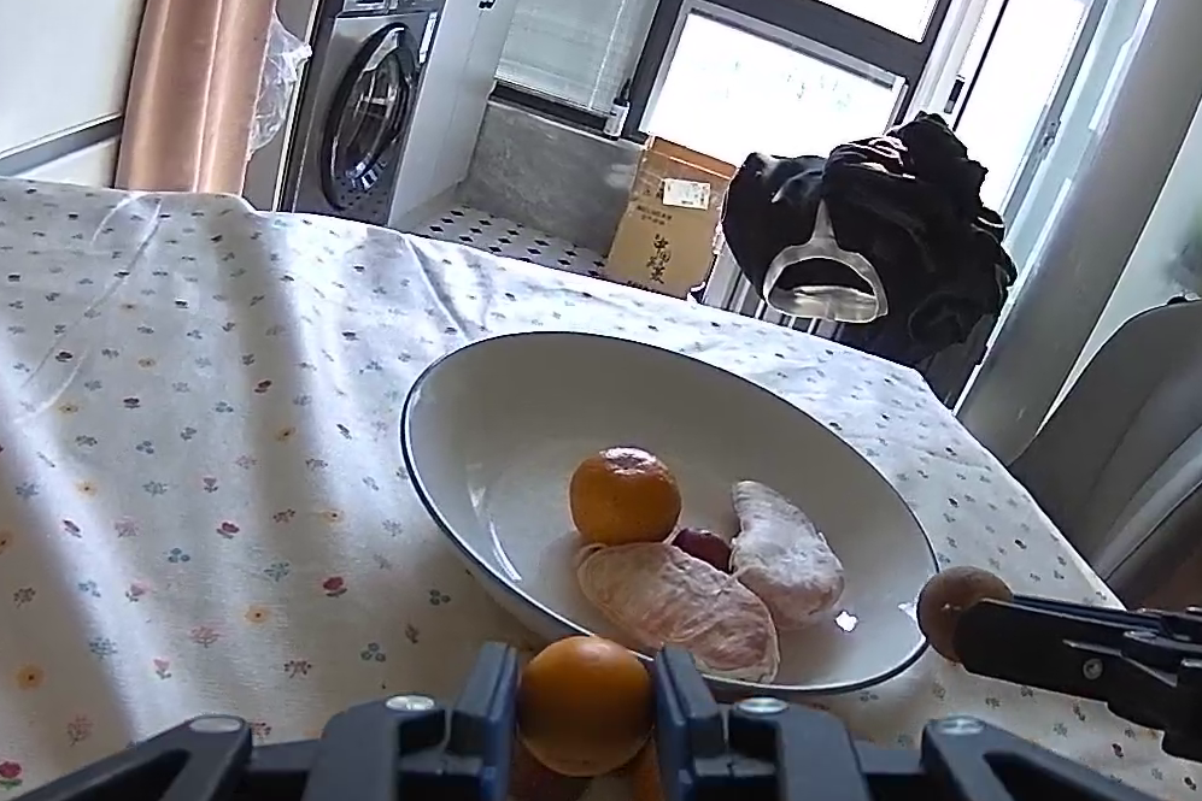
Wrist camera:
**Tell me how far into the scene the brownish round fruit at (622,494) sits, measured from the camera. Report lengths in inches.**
About 12.0 in.

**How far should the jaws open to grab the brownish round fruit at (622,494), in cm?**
About 3.7 cm.

